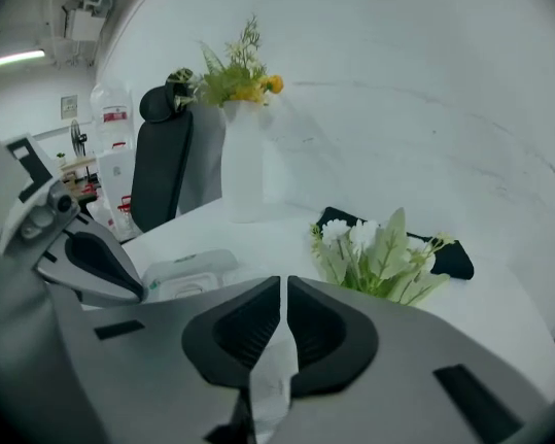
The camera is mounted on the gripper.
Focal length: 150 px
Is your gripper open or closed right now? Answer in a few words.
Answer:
It looks closed.
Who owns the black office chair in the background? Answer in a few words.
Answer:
Can't tell from the photo.
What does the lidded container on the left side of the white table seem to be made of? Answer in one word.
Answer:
Plastic
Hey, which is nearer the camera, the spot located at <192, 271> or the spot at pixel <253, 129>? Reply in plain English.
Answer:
the spot located at <192, 271>
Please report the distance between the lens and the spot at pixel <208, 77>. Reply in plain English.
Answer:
Close to 0.18 meters.
